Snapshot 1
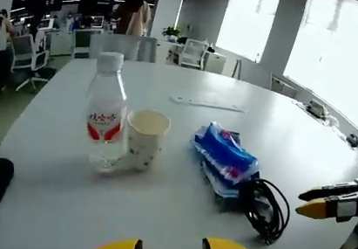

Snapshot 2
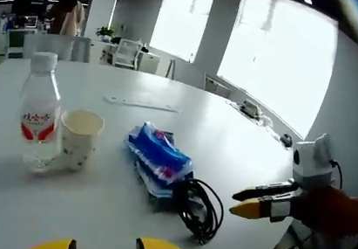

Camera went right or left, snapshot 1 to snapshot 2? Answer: right
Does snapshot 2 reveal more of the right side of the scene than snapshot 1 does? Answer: yes
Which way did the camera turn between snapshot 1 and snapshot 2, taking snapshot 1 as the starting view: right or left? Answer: right
